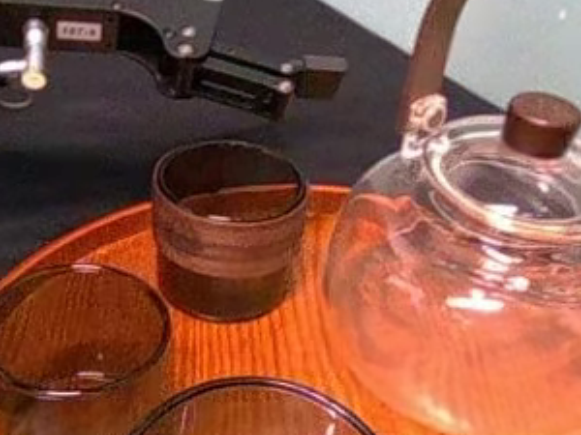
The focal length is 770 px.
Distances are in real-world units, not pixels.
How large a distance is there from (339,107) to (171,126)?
0.417ft

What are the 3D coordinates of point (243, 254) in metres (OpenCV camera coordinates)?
(-0.021, 0.016, 0.333)

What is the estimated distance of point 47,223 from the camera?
0.411 metres

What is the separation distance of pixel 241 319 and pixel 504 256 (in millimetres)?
129

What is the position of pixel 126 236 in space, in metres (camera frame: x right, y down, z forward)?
(-0.088, 0.010, 0.403)

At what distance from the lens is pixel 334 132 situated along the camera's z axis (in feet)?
1.757

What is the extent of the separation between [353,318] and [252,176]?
0.328 ft

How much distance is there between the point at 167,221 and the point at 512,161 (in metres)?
0.144

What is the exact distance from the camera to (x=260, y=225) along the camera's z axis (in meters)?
0.326

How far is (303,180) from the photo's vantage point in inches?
13.84

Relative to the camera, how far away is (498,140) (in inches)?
12.04

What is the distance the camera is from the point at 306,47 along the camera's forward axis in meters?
0.653

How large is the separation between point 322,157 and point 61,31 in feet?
0.720

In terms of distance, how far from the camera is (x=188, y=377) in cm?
32.5

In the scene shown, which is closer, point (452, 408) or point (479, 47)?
point (452, 408)

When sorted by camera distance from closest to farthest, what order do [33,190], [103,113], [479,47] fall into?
[33,190]
[103,113]
[479,47]

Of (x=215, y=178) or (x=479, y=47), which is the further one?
(x=479, y=47)

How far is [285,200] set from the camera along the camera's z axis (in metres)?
0.370

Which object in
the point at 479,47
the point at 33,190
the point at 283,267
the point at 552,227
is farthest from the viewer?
the point at 479,47

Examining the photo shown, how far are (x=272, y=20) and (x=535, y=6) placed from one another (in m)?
0.241

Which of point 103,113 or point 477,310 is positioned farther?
point 103,113

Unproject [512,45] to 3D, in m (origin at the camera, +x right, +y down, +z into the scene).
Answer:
(0.157, -0.122, 0.574)

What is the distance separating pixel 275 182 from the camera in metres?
0.375
